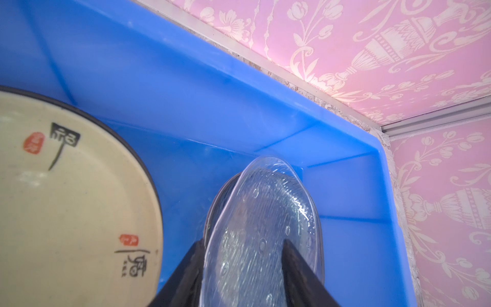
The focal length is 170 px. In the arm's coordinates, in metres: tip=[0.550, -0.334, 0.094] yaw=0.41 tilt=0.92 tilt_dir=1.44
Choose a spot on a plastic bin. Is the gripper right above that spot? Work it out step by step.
Plastic bin: pixel (200, 113)
Going straight down, the gripper lands at: (211, 239)
Gap right in the picture ≈ -0.021 m
Gap up in the picture ≈ 0.079 m
Picture right, in the arm's axes = (cos(yaw), sin(yaw)) = (cos(0.41), sin(0.41)) = (0.917, 0.399)
Picture up, in the arm's axes = (-sin(yaw), cos(yaw)) = (-0.399, 0.917)
Move = gap right * picture right + gap up * picture up = -0.021 * (0.917, 0.399) + 0.079 * (-0.399, 0.917) = (-0.051, 0.064) m
Goal = tip + move = (0.550, -0.334) + (-0.051, 0.064) = (0.499, -0.270) m
Distance to move = sqrt((-0.051)^2 + 0.064^2) = 0.082 m
Lined up (within 0.02 m)? 0.082 >= 0.02, so no
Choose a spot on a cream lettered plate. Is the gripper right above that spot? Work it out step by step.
Cream lettered plate: pixel (82, 241)
Going straight down, the gripper lands at: (211, 239)
Gap right in the picture ≈ -0.073 m
Gap up in the picture ≈ 0.005 m
Picture right, in the arm's axes = (cos(yaw), sin(yaw)) = (cos(0.41), sin(0.41)) = (0.917, 0.399)
Picture up, in the arm's axes = (-sin(yaw), cos(yaw)) = (-0.399, 0.917)
Move = gap right * picture right + gap up * picture up = -0.073 * (0.917, 0.399) + 0.005 * (-0.399, 0.917) = (-0.069, -0.025) m
Goal = tip + move = (0.550, -0.334) + (-0.069, -0.025) = (0.481, -0.359) m
Distance to move = sqrt((-0.069)^2 + (-0.025)^2) = 0.073 m
Lined up (within 0.02 m)? 0.073 >= 0.02, so no
